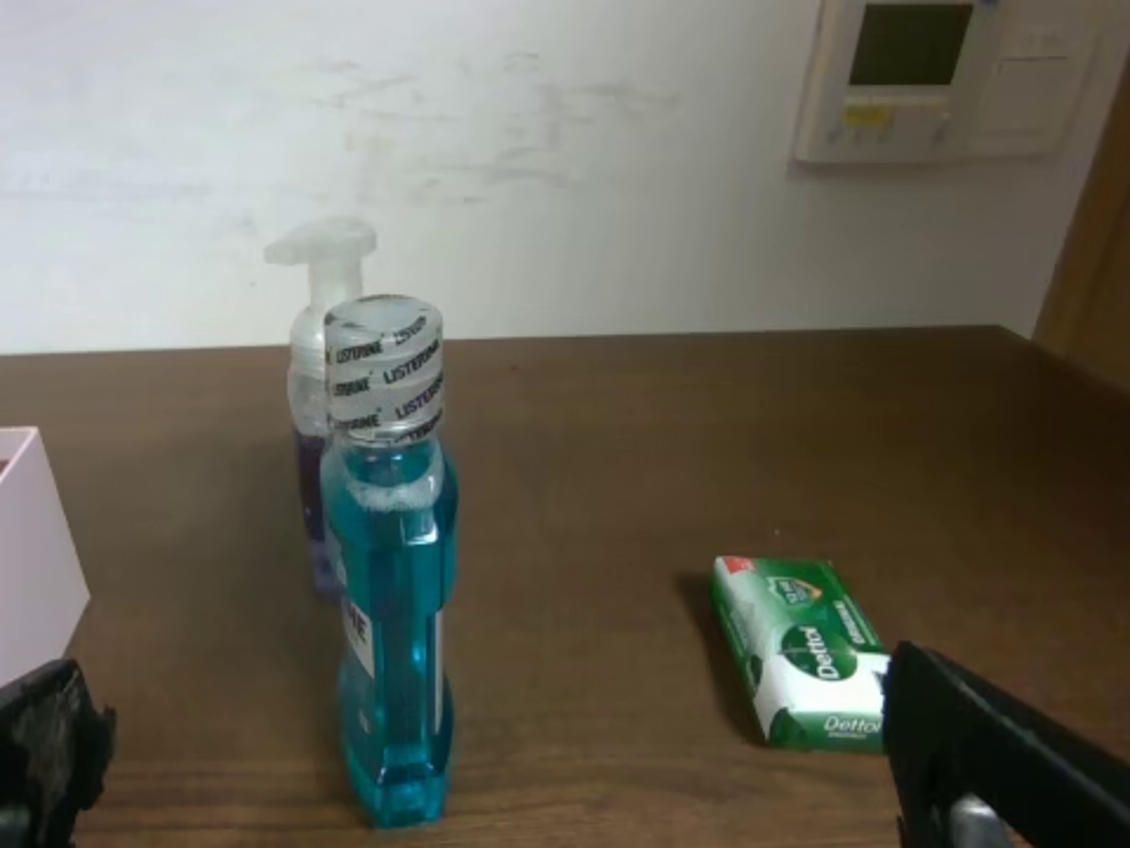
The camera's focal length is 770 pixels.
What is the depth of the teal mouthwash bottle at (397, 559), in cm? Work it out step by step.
True size ~ 3.3 cm
Opposite edges: (335, 565), (452, 555)
Apparent size = sqrt((452 - 335)**2 + (565 - 555)**2) = 117 px
Distance = focal length * true size / apparent size = 770 * 3.3 / 117 = 21.7 cm
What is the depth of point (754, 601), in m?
0.317
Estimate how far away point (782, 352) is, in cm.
62.9
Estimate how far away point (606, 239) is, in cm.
61.7
